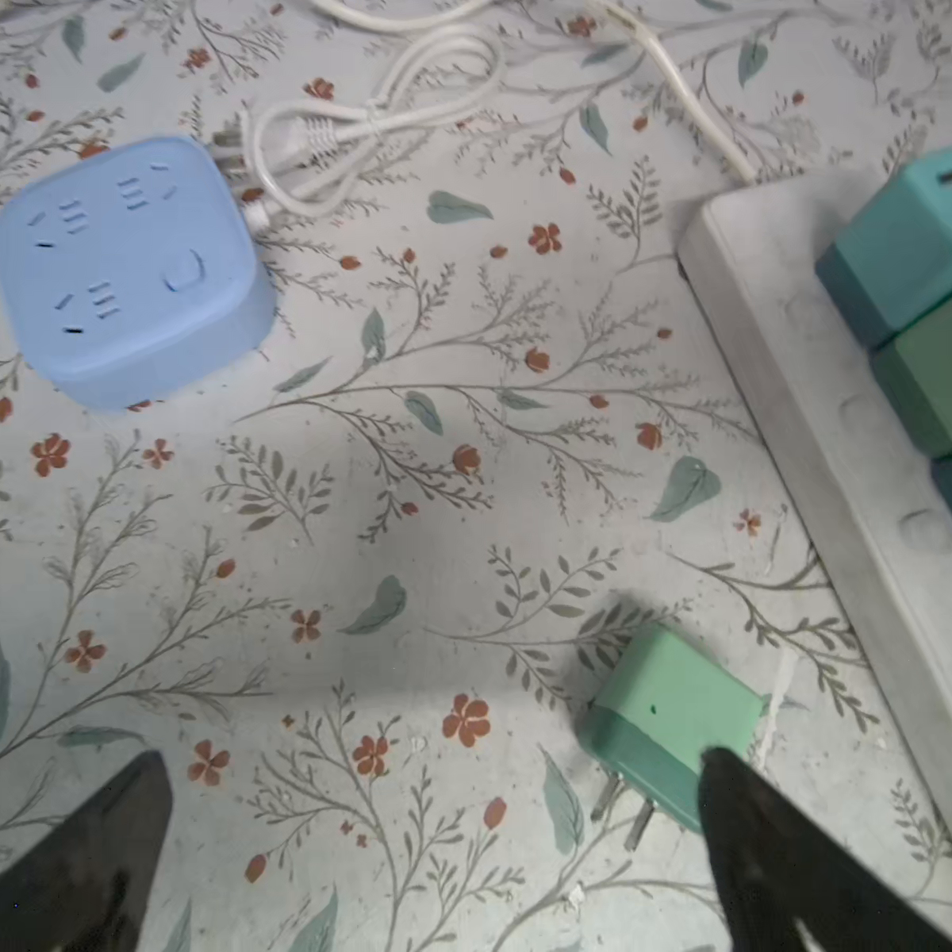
Putting the blue square socket block at column 942, row 226 and the teal plug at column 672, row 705 in a lunchbox without changing their sideways order in the image, on which side does the blue square socket block at column 942, row 226 end up: right or left?
a. right
b. left
a.
If you cut the picture in two and binned the half with the teal plug, which half, left or right, did you bin?
a. right
b. left
a.
Would pushing the blue square socket block at column 942, row 226 toward the gripper mean moving it rightward in the camera's view?
a. yes
b. no
b.
